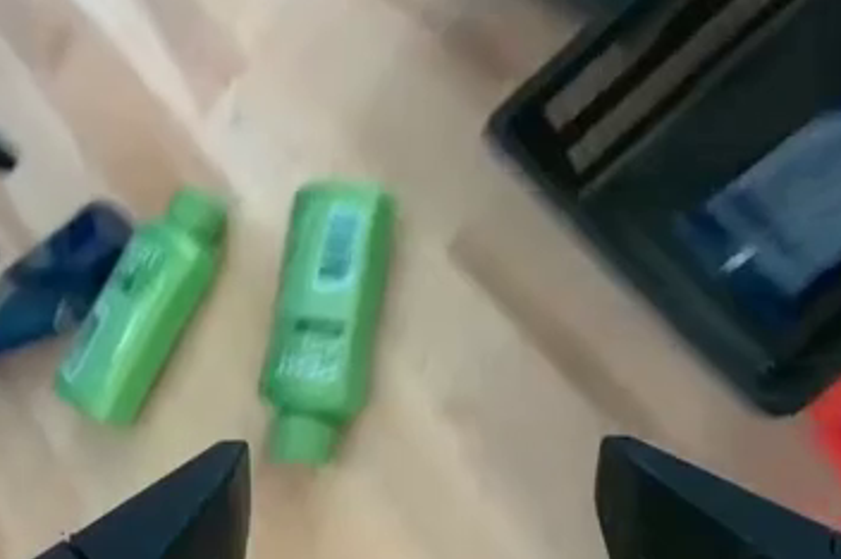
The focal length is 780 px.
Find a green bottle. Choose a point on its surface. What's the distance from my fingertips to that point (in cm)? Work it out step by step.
Where the fingertips would meet: pixel (442, 483), depth ~ 10.9 cm
Green bottle: pixel (166, 268), depth ~ 29.5 cm
Ahead = object depth - fingertip depth = 29.5 - 10.9 = 18.6 cm
Right of the fingertips ~ -8.6 cm
Down from the fingertips ~ -4.9 cm
Distance = sqrt(ahead**2 + right**2 + down**2) = sqrt(18.6**2 + (-8.6)**2 + (-4.9)**2) = 21.1 cm
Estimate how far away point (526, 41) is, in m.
0.283
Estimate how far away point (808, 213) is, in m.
0.224
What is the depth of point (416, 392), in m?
0.273
